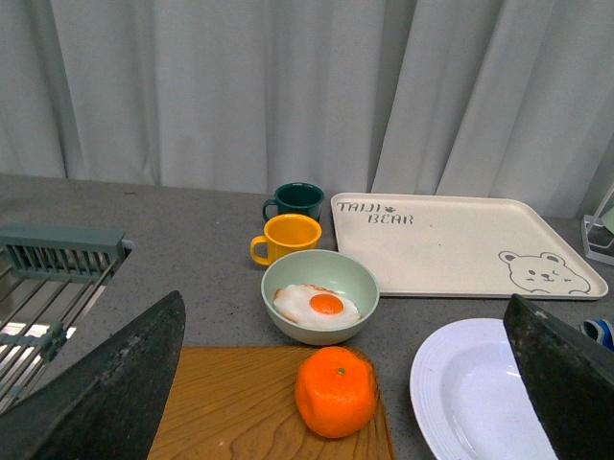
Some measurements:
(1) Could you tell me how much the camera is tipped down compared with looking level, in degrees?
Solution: ~33°
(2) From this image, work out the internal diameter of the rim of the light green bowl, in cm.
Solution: ~12.5 cm
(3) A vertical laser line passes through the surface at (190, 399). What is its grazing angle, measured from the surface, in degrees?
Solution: ~89°
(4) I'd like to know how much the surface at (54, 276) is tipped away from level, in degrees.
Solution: ~10°
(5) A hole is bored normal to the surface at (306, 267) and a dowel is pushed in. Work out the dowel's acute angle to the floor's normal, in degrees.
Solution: ~66°
